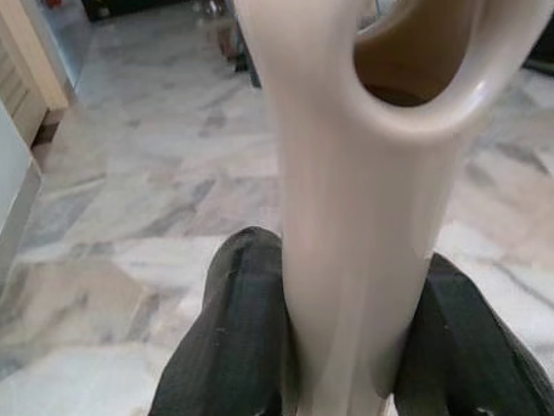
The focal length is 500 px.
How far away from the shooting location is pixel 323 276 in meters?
0.064

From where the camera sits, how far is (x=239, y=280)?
0.076 m

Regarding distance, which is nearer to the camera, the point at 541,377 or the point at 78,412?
the point at 541,377

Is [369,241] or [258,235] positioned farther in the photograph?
[258,235]

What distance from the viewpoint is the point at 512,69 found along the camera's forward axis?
0.198 ft

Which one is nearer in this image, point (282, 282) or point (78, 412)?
point (282, 282)

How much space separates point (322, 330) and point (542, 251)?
1.197 metres

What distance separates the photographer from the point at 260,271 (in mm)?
77

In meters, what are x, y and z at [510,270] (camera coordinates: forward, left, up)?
(1.070, -0.519, -0.139)

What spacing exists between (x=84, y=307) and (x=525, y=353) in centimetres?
129.0

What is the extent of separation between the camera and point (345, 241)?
60mm

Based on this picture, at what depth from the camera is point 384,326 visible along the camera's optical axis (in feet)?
0.228

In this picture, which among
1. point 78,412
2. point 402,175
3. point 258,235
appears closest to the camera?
point 402,175

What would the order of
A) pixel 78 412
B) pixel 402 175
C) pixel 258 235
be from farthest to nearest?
pixel 78 412 → pixel 258 235 → pixel 402 175

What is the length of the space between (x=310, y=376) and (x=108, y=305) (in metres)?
1.230

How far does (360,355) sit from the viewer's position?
7.3cm

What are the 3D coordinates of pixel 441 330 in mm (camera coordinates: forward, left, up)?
(66, -23, -17)

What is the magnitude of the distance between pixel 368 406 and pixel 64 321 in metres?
1.254

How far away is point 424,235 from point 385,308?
0.040 feet

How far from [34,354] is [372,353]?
4.053ft

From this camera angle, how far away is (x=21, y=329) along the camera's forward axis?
1.205 m

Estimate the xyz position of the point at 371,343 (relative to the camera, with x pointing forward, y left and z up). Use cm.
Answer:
(7.1, -1.4, -2.0)

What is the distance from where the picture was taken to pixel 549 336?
0.921 metres
